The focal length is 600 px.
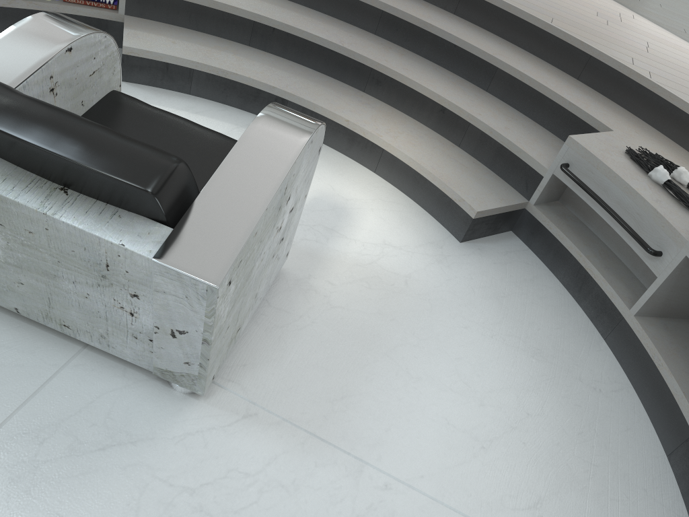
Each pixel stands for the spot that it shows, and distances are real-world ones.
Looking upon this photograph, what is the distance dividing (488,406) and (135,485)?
1.08 meters

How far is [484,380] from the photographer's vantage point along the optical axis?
78.2 inches

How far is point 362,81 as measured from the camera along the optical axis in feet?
9.86

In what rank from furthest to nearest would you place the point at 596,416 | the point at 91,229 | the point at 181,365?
the point at 596,416, the point at 181,365, the point at 91,229

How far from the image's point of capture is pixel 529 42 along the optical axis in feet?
10.4

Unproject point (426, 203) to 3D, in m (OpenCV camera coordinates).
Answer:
(0.37, -0.17, 2.67)

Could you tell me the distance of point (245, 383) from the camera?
170cm

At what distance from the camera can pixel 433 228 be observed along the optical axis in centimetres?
259

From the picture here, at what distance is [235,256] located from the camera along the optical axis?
1.26 metres

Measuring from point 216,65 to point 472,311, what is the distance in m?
1.61

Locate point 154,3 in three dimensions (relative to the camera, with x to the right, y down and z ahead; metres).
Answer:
(-0.92, -1.15, 2.89)

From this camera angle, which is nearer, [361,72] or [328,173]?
[328,173]

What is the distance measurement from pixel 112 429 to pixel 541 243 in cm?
191

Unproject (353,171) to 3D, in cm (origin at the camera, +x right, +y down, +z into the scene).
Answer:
(4, -32, 275)

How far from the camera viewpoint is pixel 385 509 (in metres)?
1.53

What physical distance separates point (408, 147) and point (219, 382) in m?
1.48

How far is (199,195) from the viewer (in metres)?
1.34

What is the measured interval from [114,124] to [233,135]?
0.97m

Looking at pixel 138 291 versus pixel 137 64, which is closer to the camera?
pixel 138 291

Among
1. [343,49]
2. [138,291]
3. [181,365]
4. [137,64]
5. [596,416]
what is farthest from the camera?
[343,49]

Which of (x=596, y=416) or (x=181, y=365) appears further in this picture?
(x=596, y=416)

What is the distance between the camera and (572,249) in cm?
250

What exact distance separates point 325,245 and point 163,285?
1.06m
